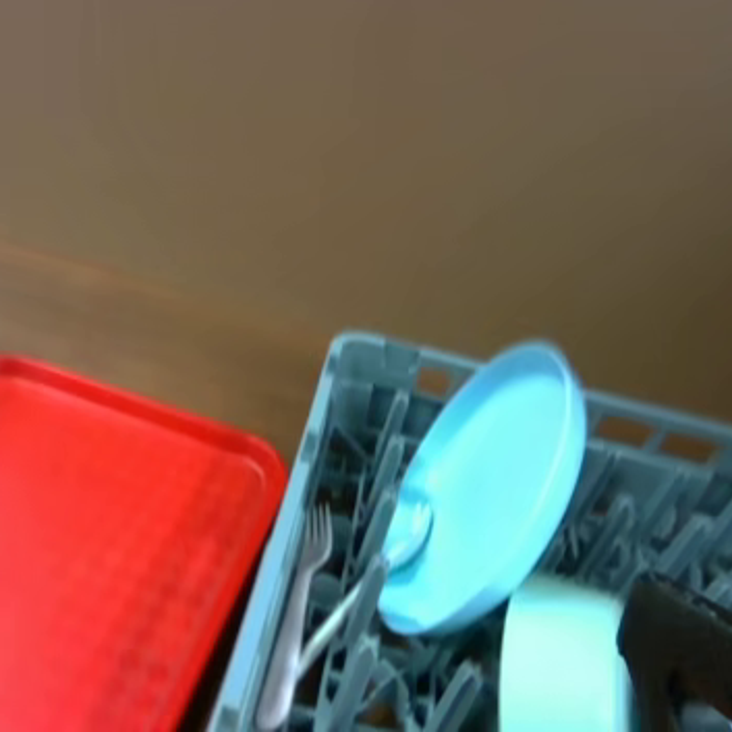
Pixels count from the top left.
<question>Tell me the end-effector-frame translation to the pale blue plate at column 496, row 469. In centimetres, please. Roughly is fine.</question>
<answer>12 cm right, 16 cm down and 28 cm forward.</answer>
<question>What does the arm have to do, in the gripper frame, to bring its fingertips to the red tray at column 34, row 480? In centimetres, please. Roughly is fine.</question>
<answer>20 cm left, 21 cm down and 34 cm forward.</answer>
